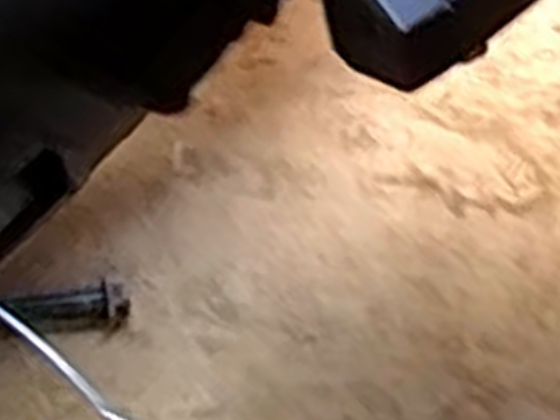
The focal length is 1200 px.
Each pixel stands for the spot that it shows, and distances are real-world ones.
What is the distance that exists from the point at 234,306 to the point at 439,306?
0.245 feet

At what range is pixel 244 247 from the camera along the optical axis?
457 millimetres

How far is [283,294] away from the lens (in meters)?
0.437

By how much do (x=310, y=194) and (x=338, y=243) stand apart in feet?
0.101

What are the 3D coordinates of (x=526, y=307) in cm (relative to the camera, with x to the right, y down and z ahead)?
(9.0, 3.6, 44.6)

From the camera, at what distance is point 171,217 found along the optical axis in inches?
18.36

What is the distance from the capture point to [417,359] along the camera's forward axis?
0.418 metres

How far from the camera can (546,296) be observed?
1.488ft

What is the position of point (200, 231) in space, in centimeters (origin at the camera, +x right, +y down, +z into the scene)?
(-3.1, 0.8, 46.2)

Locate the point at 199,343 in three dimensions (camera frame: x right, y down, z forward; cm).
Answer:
(-2.8, 4.6, 41.3)

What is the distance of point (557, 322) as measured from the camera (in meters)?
0.443

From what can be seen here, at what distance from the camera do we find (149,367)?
0.400 meters

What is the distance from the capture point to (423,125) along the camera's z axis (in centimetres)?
54.4

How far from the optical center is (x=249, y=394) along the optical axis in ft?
1.295
